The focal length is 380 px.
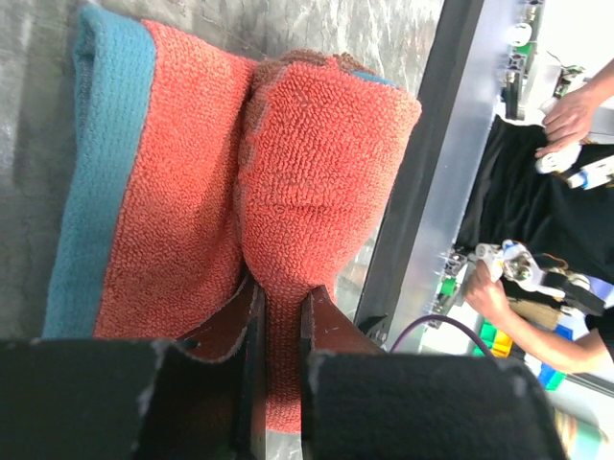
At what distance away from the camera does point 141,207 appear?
0.307 ft

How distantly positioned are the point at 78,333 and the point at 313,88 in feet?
0.284

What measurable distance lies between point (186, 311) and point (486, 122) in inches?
27.74

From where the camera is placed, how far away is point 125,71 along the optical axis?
0.078 m

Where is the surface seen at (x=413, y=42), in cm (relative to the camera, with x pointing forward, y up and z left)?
(25.7, 13.1, -7.4)

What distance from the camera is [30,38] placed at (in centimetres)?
7.5

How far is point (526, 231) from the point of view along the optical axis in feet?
3.318

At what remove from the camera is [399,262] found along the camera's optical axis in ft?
1.296

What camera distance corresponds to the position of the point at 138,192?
0.091m

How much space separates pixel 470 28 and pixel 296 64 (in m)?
0.346

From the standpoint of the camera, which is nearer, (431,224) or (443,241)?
(431,224)

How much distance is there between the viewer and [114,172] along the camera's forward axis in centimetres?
8.4

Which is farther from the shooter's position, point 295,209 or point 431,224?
point 431,224

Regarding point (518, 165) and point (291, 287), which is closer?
point (291, 287)

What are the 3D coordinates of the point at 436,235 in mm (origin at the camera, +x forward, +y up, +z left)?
(552, -4, -192)

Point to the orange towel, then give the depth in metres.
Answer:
[182,192], 0.104 metres

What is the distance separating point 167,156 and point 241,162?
0.025m

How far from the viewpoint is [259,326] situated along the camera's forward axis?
0.289ft
